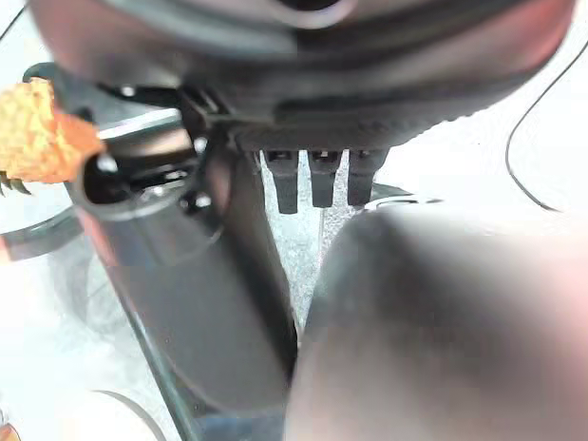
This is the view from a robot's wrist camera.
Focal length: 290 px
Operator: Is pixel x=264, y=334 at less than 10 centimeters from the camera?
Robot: yes
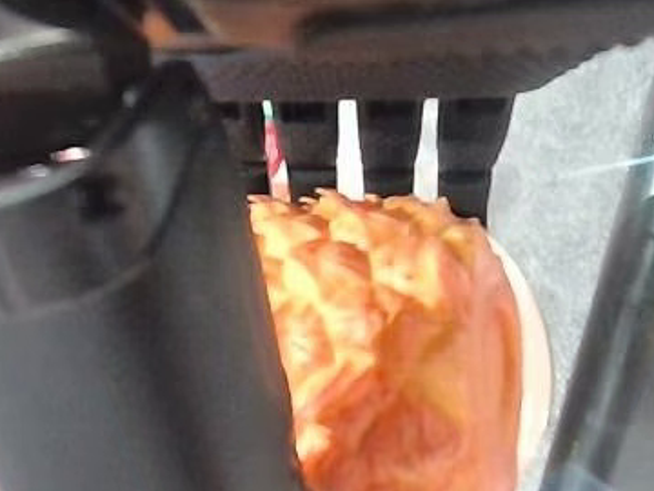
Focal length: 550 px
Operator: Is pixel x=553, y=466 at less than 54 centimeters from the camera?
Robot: yes
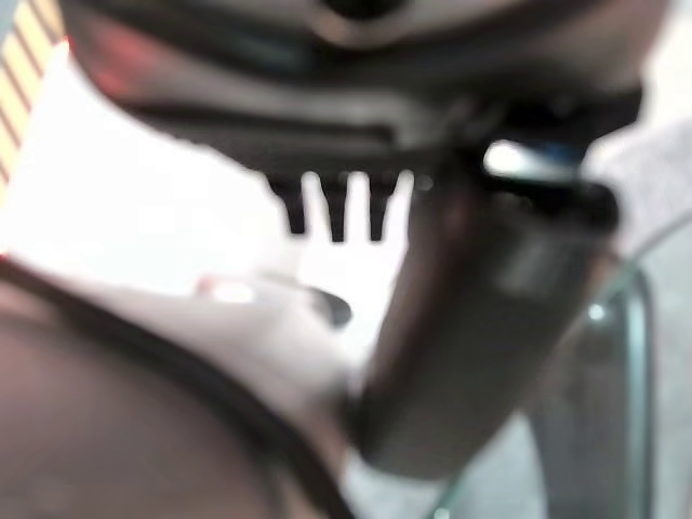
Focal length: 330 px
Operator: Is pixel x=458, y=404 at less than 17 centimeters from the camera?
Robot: yes
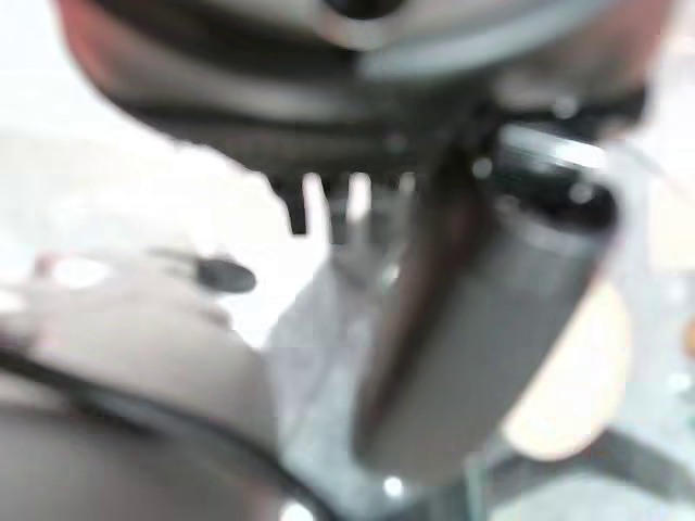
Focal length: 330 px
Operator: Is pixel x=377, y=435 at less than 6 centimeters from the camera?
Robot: no
